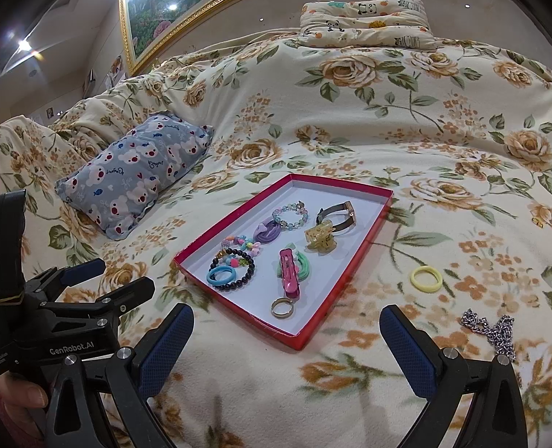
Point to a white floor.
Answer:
(367, 224)

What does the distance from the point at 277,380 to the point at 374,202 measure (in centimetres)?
30.9

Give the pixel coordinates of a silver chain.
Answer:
(493, 332)

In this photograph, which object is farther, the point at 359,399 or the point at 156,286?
the point at 156,286

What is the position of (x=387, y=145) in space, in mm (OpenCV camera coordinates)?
(297, -218, 528)

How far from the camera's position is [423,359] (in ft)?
0.18

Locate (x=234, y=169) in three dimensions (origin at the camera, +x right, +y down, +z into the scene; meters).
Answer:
(-0.131, -0.172, 0.677)

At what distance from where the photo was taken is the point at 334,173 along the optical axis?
18.98 inches

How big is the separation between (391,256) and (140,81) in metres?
1.15

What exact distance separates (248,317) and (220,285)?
0.249 feet

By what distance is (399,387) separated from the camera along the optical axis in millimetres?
110

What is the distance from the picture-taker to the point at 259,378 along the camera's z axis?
0.15m

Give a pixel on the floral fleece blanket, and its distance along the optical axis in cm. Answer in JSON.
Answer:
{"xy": [353, 118], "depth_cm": 54.7}

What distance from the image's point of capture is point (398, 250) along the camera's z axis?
248 mm

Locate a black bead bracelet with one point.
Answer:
(244,279)

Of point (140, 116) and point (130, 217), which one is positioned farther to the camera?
point (140, 116)

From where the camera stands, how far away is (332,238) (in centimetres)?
28.2

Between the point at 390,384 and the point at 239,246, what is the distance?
266 millimetres

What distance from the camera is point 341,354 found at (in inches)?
6.06

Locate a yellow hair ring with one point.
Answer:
(426, 278)

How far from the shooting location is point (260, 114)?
0.66m

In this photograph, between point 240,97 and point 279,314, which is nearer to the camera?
point 279,314
